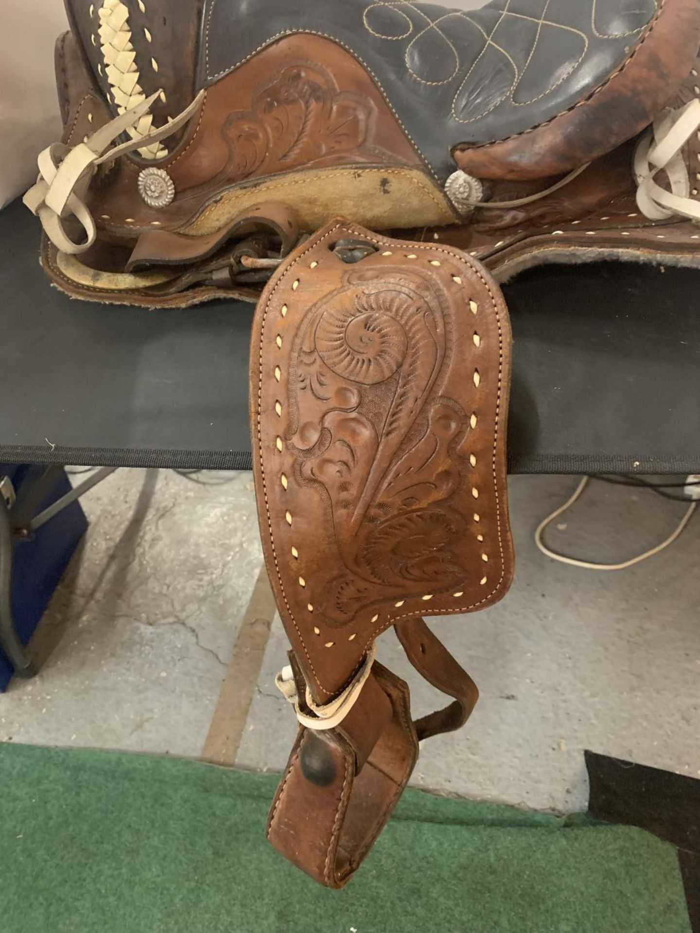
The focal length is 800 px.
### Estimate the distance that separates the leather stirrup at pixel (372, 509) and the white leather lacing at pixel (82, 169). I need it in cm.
roughly 47.6 cm

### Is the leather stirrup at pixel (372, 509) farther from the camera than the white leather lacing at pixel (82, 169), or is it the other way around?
the white leather lacing

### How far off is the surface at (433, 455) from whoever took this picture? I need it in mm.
roughly 633 mm

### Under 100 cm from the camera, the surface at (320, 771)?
yes

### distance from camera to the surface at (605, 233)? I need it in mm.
roughly 805 mm

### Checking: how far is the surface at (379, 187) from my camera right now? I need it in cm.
roughly 81.5 cm

